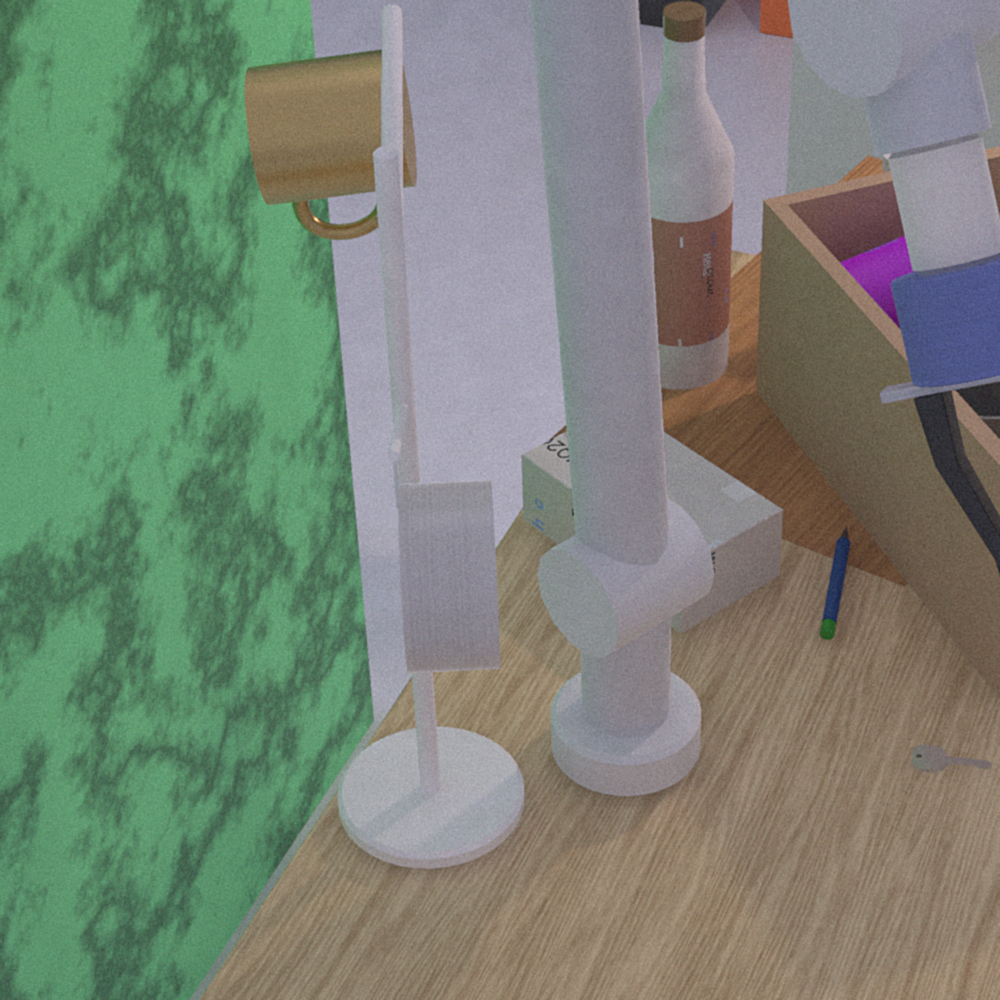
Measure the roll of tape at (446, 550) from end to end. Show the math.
True size ≈ 9.6 cm
Edges: (443, 482), (453, 670)
Size in the image = sqrt((453 - 443)^2 + (670 - 482)^2) = 188 px
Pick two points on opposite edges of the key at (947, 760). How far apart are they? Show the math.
True size ≈ 4.9 cm
Edges: (912, 756), (990, 766)
Size in the image = sqrt((990 - 912)^2 + (766 - 756)^2) = 79 px
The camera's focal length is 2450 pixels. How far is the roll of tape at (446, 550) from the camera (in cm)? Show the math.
Distance = focal length * true size / size in the image = 2450 * 9.6 / 188 = 125.1 cm
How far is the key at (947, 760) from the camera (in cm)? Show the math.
Distance = focal length * true size / size in the image = 2450 * 4.9 / 79 = 152.0 cm
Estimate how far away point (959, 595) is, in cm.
161.8
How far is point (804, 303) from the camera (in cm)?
174.8
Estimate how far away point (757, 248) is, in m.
3.293
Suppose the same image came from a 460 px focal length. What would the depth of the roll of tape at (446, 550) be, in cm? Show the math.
Distance = focal length * true size / size in the image = 460 * 9.6 / 188 = 23.5 cm
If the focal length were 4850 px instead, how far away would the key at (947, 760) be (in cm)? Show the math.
Distance = focal length * true size / size in the image = 4850 * 4.9 / 79 = 300.8 cm
